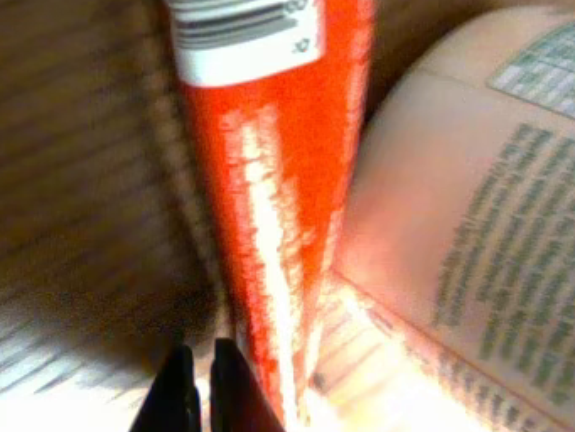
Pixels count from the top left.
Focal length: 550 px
Is the spot at pixel (128, 169) at less than 30 millimetres from the camera? Return a boolean. False
Is the spot at pixel (349, 194) at less than 170 millimetres from the camera? Return a boolean. True
Is the spot at pixel (326, 326) at less than 300 millimetres from the camera? Return a boolean. True
Is the spot at pixel (393, 142) at less than 210 millimetres from the camera? Return a boolean. True
Is the spot at pixel (326, 118) at less than 40 millimetres from the camera? Return a boolean. False
Is the spot at pixel (378, 431) at less than 260 millimetres from the camera? Return a boolean. True
Let me know the depth of the spot at pixel (73, 400). Around 87 millimetres
